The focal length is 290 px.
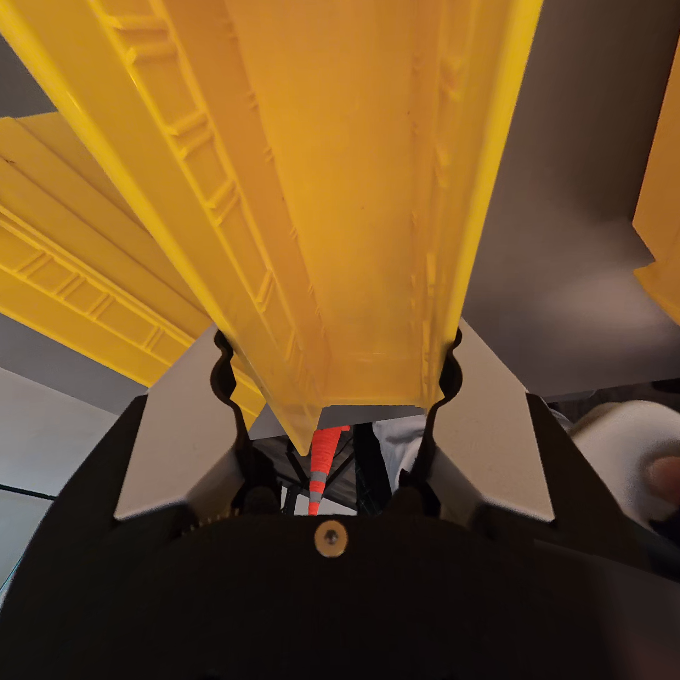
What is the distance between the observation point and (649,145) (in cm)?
16.5

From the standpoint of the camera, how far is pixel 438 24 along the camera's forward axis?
9.4cm

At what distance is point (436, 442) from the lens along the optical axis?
71 mm

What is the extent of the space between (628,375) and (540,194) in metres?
0.270

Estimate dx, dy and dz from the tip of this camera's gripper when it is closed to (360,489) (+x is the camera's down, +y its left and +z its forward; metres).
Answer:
(0.433, -0.057, 0.645)

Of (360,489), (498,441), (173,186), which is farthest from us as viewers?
(360,489)

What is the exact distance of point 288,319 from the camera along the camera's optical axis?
0.182 metres

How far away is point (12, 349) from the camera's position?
44.2 centimetres

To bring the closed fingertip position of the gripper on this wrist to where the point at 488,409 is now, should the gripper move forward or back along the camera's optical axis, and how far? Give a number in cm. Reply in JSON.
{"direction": "back", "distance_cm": 7.3}

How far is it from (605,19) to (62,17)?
0.696ft

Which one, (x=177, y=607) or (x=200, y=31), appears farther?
(x=200, y=31)

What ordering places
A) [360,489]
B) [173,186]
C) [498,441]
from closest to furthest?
[498,441]
[173,186]
[360,489]

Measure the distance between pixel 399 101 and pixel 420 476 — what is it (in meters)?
0.167

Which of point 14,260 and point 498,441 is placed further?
point 14,260

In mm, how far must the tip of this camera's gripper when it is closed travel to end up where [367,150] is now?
91

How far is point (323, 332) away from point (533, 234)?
17.9 centimetres

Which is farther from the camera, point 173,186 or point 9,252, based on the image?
point 9,252

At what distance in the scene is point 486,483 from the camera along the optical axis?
0.204 ft

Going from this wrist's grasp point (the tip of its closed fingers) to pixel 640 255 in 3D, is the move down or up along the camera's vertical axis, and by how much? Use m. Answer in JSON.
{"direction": "up", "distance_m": 0.050}

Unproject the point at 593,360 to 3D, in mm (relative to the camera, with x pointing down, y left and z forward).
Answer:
(22, -275, 309)

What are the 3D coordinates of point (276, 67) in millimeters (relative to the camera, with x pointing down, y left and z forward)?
(-129, 30, 135)

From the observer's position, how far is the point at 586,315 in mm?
264

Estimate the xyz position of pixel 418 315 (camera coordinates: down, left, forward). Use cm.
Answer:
(-1.6, -5.2, 18.8)

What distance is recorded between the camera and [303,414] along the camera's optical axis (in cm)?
21.6

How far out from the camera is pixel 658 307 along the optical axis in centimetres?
24.9

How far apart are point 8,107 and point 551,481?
1.135 ft

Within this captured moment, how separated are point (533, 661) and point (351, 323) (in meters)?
0.218
